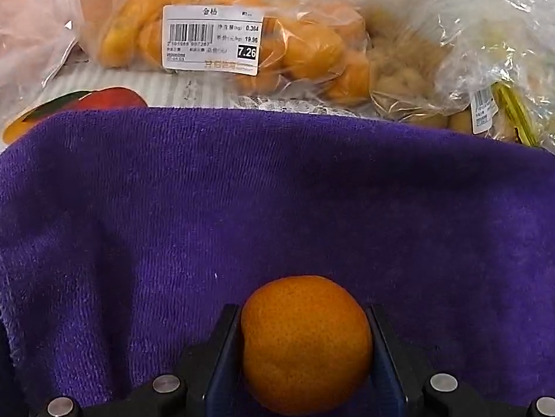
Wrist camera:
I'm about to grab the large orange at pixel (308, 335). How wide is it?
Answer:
The large orange at pixel (308, 335) measures 3.6 centimeters across.
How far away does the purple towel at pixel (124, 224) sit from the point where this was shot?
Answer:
The purple towel at pixel (124, 224) has a depth from the camera of 12.8 centimeters.
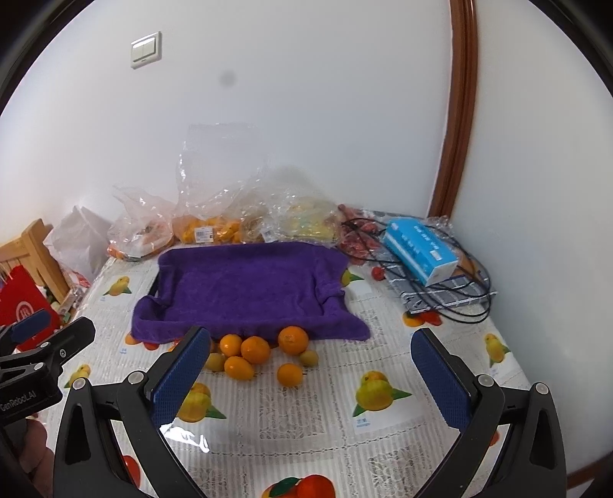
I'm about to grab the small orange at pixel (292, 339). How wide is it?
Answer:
The small orange at pixel (292, 339) measures 4.2 centimeters across.
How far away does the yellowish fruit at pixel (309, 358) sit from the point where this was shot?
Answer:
The yellowish fruit at pixel (309, 358) has a depth from the camera of 29.8 centimeters.
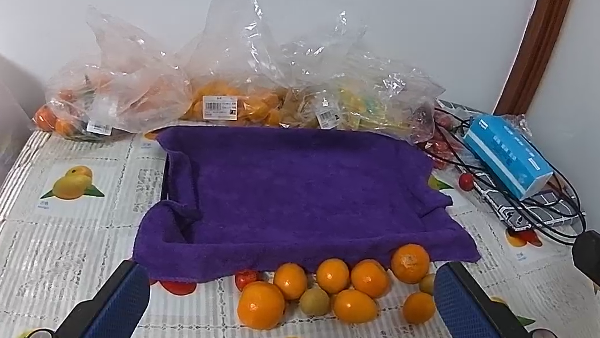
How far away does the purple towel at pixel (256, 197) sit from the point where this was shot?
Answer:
The purple towel at pixel (256, 197) has a depth from the camera of 41.7 centimeters.
